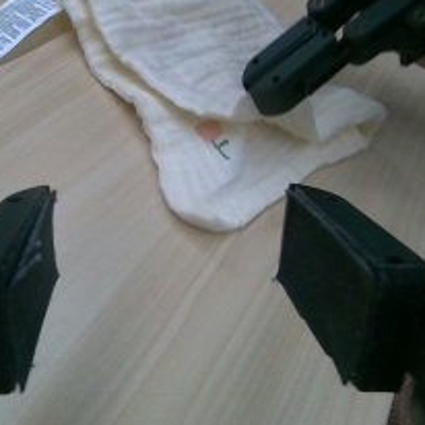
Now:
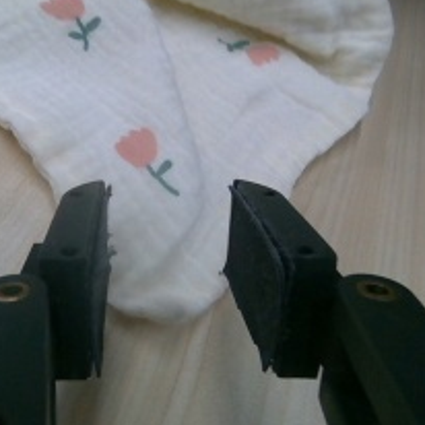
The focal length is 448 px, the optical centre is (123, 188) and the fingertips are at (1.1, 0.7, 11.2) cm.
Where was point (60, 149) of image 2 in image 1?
[162, 119]
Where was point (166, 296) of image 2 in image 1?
[208, 211]
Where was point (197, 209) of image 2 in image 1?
[239, 171]
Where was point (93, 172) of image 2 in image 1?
[179, 139]
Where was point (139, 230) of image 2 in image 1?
[200, 175]
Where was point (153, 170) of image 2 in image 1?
[216, 144]
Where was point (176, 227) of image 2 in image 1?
[223, 177]
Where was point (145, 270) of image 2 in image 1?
[198, 197]
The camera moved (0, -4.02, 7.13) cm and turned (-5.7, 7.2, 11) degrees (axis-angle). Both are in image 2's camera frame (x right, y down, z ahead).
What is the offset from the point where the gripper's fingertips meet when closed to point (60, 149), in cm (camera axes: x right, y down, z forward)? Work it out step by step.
Same point in image 1: (162, 119)
Lens distortion: small
Corrected for the turn = (162, 119) rotated by (5.7, -7.2, -11) degrees = (88, 72)
Disparity in y = 72 - 149 = -77 px
Pixels from centre = 72 - 188 = -116 px
Depth = (focal length × move down - pixels from centre × move ahead) / disparity = (448 × (-4.02) - (-116) × 7.13) / (-77) = (-1800.96 - (-827.08)) / (-77) = -973.88 / (-77) = 12.6 cm
Right of the camera = (x - centre x) × depth / focal length = (60 - 123) × 12.6 / 448 = -1.8 cm
Down from the camera = (y - centre y) × depth / focal length = (149 - 188) × 12.6 / 448 = -1.1 cm
From the fingertips = (right, down, depth) - fingertips = (-1.8, -1.1, 12.6) - (1.1, 0.7, 11.2) = (-2.9, -1.8, 1.4) cm
Between the fingers? no
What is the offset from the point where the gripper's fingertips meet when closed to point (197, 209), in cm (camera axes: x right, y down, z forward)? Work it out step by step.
Same point in image 1: (239, 171)
Lens distortion: small
Corrected for the turn = (239, 171) rotated by (5.7, -7.2, -11) degrees = (172, 111)
Disparity in y = 111 - 209 = -98 px
Pixels from centre = 111 - 188 = -77 px
Depth = (focal length × move down - pixels from centre × move ahead) / disparity = (448 × (-4.02) - (-77) × 7.13) / (-98) = (-1800.96 - (-549.01)) / (-98) = -1251.95 / (-98) = 12.8 cm
Right of the camera = (x - centre x) × depth / focal length = (197 - 123) × 12.8 / 448 = 2.1 cm
Down from the camera = (y - centre y) × depth / focal length = (209 - 188) × 12.8 / 448 = 0.6 cm
From the fingertips = (right, down, depth) - fingertips = (2.1, 0.6, 12.8) - (1.1, 0.7, 11.2) = (1.0, -0.1, 1.6) cm
Between the fingers? no
